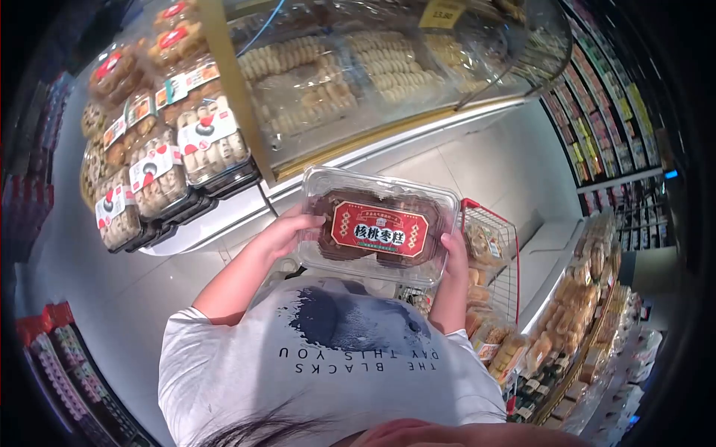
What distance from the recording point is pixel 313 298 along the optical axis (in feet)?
0.929

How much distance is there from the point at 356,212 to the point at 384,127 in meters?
0.517

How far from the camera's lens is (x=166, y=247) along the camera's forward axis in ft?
1.889

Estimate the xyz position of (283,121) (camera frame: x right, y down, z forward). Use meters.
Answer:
(-0.191, -0.280, 0.587)

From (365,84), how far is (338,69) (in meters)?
0.106

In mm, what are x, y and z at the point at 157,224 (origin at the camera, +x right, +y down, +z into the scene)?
(-517, 11, 449)

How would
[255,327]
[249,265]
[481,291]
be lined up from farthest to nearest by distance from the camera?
1. [481,291]
2. [249,265]
3. [255,327]

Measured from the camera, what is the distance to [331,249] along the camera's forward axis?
349 mm

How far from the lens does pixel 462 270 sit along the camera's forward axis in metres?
0.343

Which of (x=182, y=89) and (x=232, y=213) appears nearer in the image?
(x=182, y=89)

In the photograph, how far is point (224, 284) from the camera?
312 millimetres

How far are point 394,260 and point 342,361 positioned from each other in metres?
0.183

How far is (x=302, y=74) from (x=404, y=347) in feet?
2.735

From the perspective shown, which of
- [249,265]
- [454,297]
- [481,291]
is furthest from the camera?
[481,291]

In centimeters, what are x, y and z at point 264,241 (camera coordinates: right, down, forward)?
(-12.8, 3.2, 32.2)

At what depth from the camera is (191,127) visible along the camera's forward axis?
0.368 m

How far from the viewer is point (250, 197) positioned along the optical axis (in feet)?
2.118

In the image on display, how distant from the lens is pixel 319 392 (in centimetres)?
16.6

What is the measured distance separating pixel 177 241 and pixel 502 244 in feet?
4.208

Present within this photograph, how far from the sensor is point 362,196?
0.344 m

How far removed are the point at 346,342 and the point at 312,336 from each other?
0.038 m

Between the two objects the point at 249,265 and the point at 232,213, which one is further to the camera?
the point at 232,213

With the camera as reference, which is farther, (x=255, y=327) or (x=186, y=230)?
(x=186, y=230)
